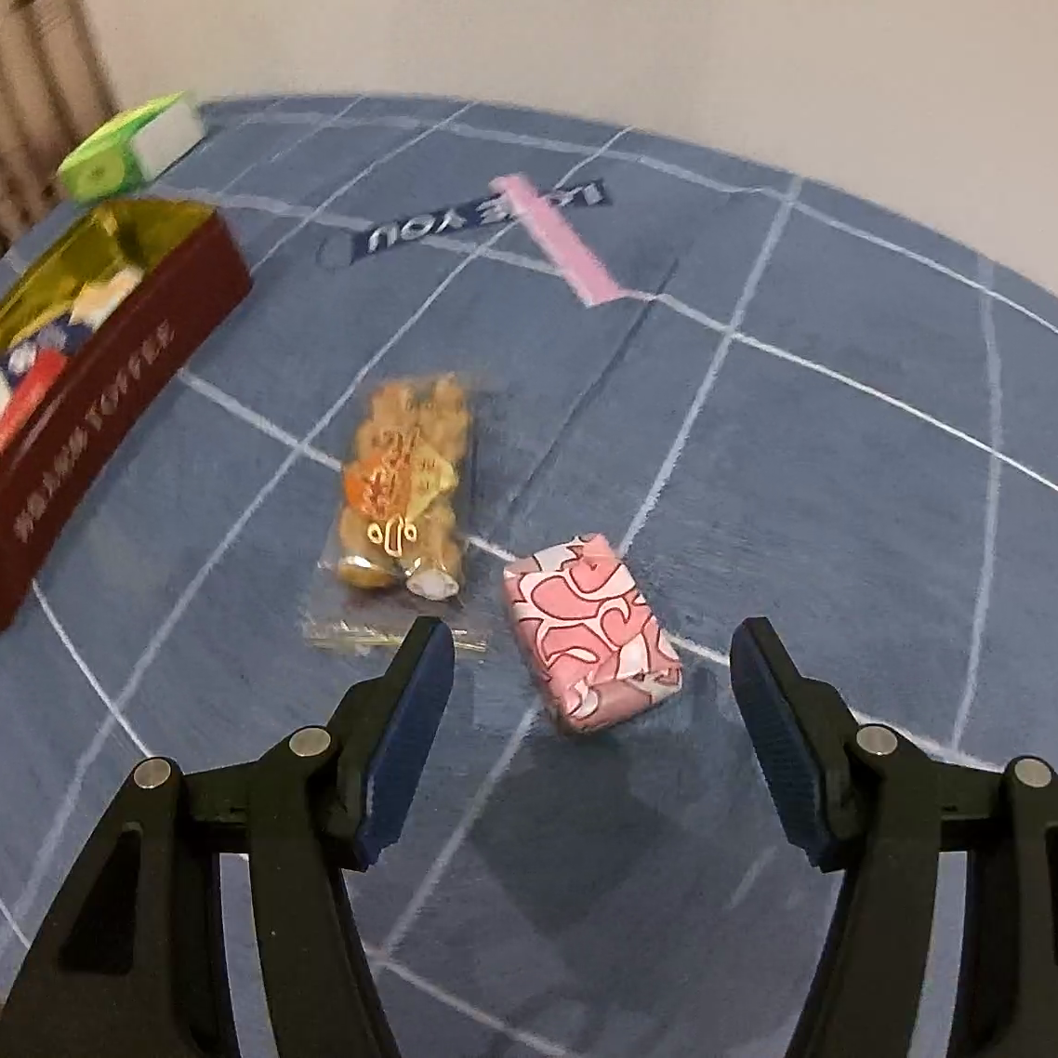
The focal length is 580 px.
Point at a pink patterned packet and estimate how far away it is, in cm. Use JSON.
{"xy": [589, 636], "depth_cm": 13.7}
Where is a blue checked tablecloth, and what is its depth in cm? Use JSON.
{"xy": [873, 455], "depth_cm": 19.5}
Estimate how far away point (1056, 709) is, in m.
0.14
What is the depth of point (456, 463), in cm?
17.3
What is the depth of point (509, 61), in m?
0.33
